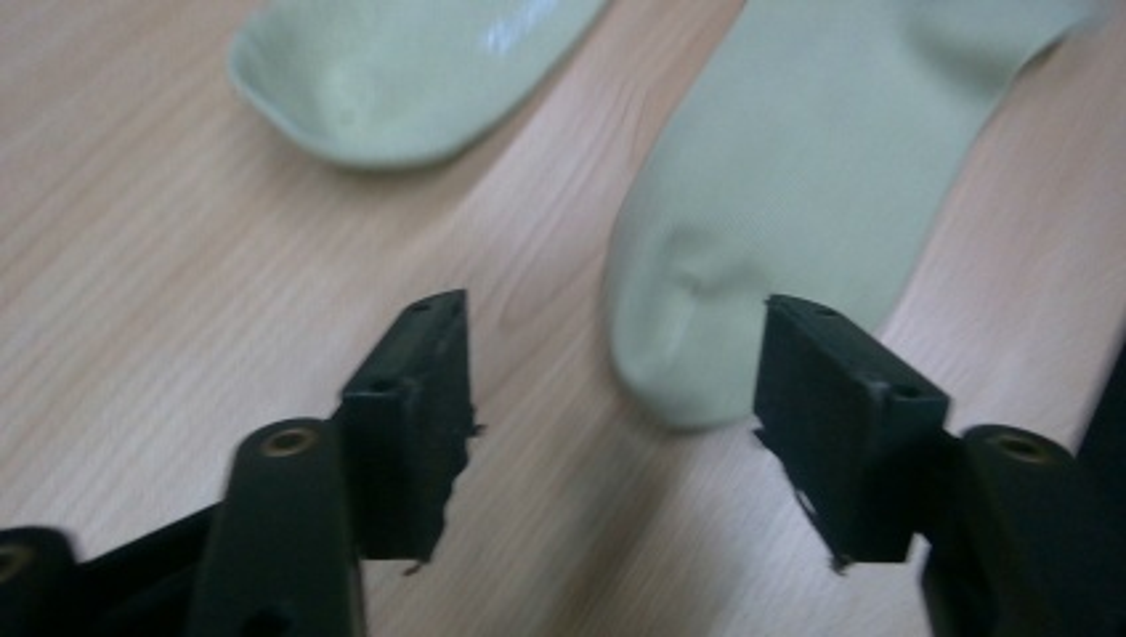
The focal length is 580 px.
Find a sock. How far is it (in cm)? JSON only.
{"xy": [800, 171], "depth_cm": 15.2}
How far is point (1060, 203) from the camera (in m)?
0.154
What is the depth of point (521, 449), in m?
0.132
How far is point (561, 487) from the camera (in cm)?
12.9
